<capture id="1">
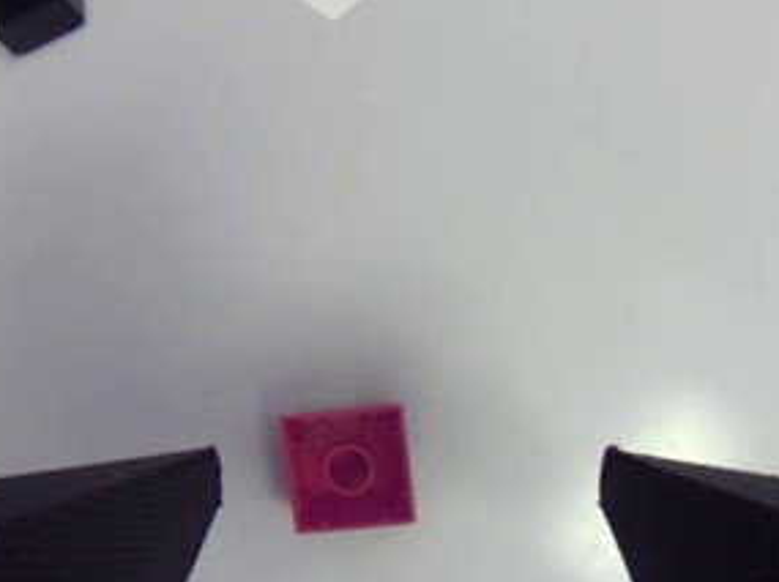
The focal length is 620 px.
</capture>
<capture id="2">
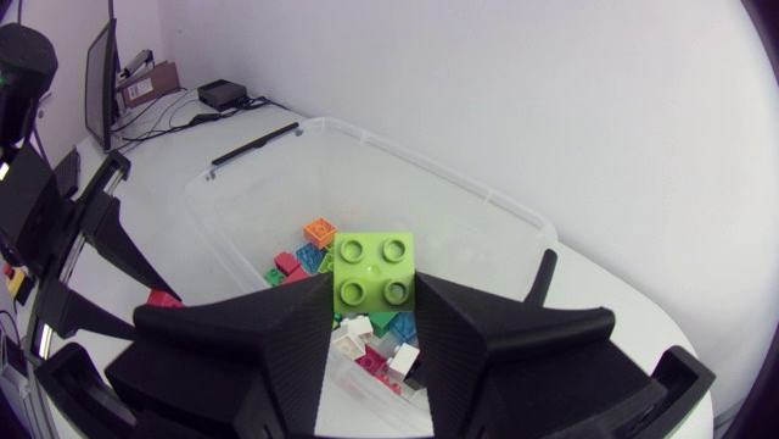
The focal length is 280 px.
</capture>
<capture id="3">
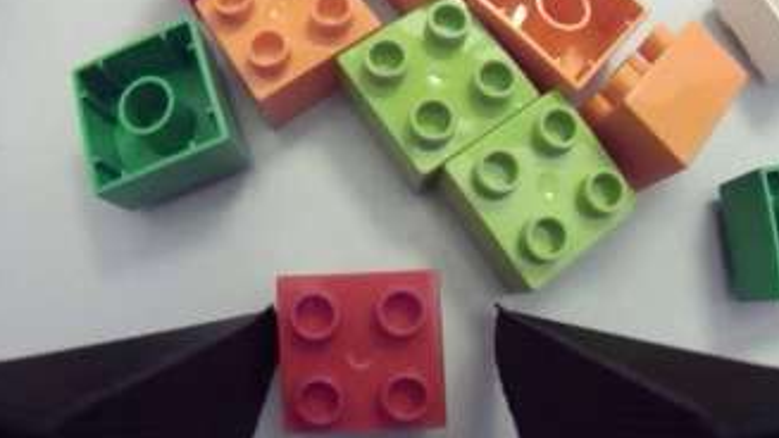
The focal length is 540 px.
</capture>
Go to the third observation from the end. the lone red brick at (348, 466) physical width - 32 millimeters
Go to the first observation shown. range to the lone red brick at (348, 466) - 162 millimeters
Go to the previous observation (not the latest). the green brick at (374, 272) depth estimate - 100 millimeters
